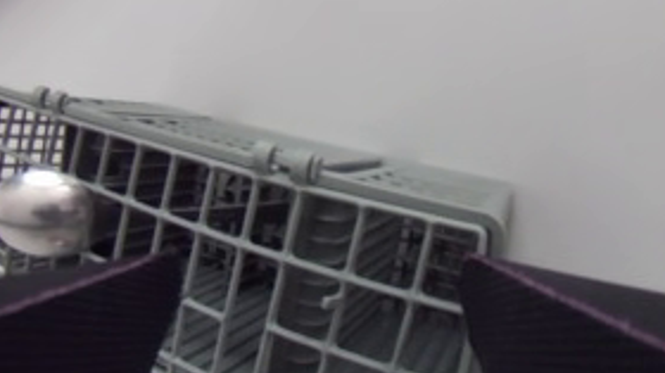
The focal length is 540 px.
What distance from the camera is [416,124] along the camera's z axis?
24.7cm

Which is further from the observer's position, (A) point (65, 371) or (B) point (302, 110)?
(B) point (302, 110)

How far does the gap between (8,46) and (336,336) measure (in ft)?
1.234

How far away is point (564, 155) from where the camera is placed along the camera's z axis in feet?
0.730

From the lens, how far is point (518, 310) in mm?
83

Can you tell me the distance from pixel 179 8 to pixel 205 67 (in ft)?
0.138

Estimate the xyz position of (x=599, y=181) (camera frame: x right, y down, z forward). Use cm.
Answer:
(11.7, 0.0, 21.7)

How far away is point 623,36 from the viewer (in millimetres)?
206

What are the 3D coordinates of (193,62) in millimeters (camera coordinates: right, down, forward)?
(-79, -69, 292)

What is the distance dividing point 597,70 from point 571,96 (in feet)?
0.055

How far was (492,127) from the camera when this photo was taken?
0.233 metres

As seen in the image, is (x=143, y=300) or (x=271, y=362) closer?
(x=143, y=300)

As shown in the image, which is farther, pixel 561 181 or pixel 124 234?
pixel 561 181

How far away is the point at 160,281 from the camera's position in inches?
3.91

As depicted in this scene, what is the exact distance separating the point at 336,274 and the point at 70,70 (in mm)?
288

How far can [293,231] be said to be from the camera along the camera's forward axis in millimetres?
137

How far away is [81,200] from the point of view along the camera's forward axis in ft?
0.525

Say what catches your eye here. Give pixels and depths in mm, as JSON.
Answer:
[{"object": "polished metal spoon bowl", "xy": [39, 210], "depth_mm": 151}]
